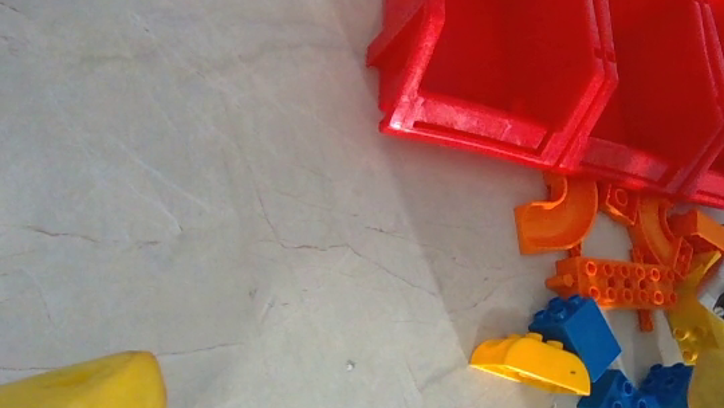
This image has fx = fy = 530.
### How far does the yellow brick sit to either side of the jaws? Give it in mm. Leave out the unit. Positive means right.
59

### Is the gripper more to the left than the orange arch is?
yes

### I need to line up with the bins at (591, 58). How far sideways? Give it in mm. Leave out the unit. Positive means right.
100

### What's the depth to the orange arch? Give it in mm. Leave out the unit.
350

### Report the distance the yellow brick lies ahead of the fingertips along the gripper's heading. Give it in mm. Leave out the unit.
143

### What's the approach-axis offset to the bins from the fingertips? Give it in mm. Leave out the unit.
239

